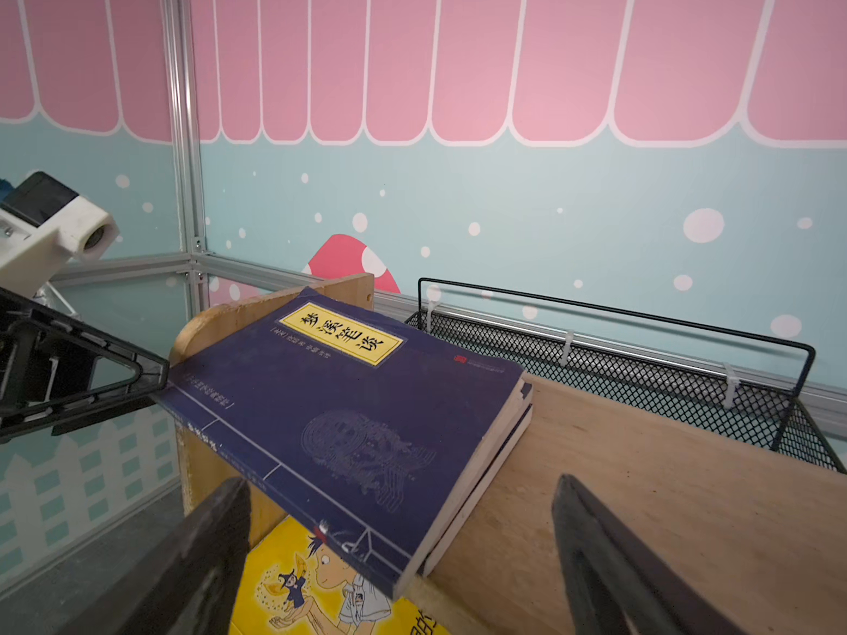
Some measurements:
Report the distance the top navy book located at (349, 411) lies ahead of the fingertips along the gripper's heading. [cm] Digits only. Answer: 8.2
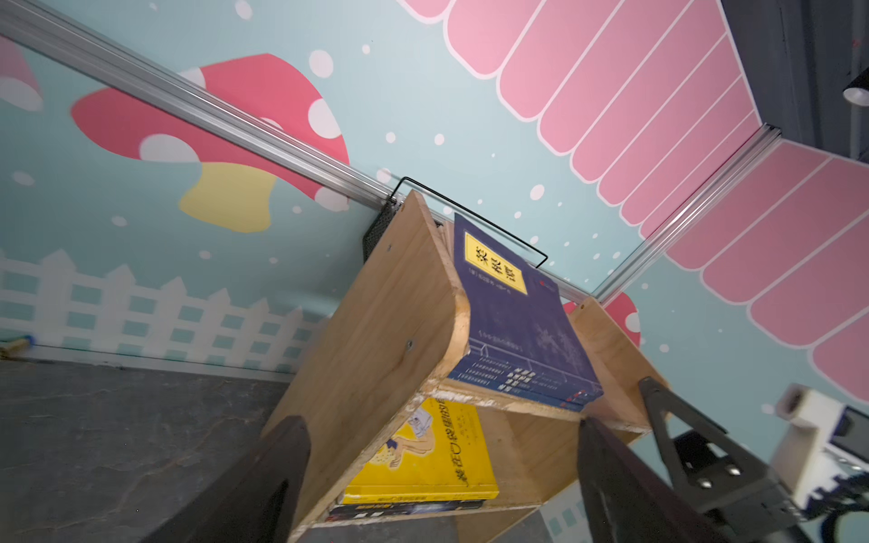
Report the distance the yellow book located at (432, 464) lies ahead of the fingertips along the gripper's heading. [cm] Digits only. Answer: 15.7
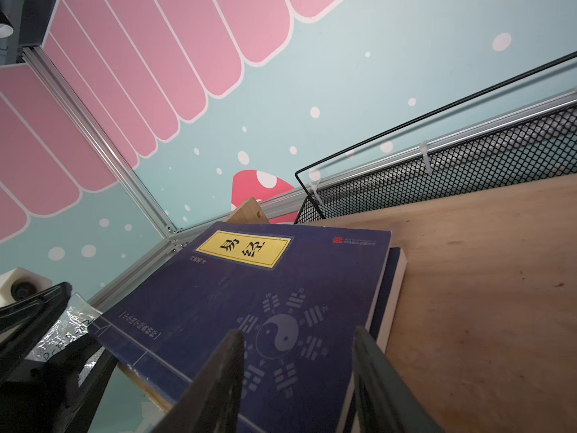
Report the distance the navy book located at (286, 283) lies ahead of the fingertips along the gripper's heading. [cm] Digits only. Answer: 5.6
